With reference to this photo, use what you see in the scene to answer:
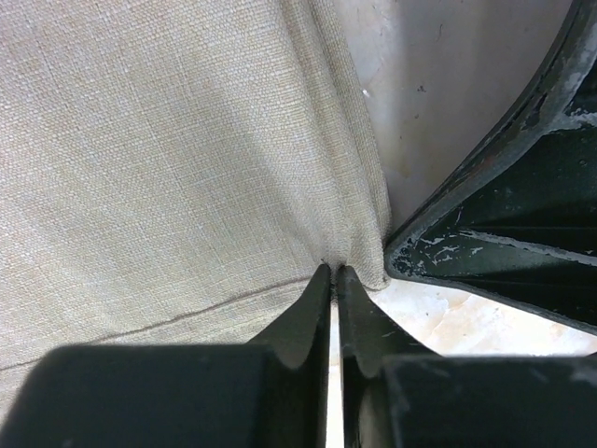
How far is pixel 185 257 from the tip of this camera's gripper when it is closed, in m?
0.056

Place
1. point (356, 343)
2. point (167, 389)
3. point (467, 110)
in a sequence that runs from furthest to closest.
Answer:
point (467, 110), point (356, 343), point (167, 389)

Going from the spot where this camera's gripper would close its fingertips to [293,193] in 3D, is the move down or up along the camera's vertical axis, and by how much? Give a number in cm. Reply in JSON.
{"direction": "up", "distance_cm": 3.0}

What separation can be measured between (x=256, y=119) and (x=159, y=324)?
0.092 m

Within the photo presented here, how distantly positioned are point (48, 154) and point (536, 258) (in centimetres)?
15.2

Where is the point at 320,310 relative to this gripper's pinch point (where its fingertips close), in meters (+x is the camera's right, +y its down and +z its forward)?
(-0.008, 0.002, -0.048)

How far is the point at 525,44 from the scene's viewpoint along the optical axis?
0.413 feet

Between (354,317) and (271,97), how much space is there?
7.4 cm

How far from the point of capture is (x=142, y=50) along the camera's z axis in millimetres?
122

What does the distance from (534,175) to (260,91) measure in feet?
0.272

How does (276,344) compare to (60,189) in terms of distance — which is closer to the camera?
(276,344)

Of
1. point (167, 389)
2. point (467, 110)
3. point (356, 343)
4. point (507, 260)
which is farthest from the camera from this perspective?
point (467, 110)

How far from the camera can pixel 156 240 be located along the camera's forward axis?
150mm

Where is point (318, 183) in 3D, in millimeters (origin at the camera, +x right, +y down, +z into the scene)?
(7, -14, 140)

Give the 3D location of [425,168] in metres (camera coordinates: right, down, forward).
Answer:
(0.046, -0.020, 0.143)

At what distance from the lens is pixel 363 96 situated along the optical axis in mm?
131

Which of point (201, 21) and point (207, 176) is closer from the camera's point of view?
point (201, 21)

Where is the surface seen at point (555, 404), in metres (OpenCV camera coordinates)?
(0.020, 0.014, 0.029)

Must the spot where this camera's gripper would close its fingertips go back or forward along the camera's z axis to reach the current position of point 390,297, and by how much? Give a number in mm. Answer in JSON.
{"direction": "forward", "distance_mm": 19}

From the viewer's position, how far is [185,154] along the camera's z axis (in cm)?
13.7

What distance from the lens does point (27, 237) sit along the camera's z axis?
0.149 metres

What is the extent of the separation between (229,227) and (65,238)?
57mm

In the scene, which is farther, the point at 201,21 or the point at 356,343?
the point at 201,21

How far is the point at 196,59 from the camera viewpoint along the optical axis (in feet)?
0.406

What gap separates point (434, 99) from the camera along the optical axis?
13.3 cm

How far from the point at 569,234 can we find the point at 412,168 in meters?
0.058

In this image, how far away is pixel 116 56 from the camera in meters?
0.123
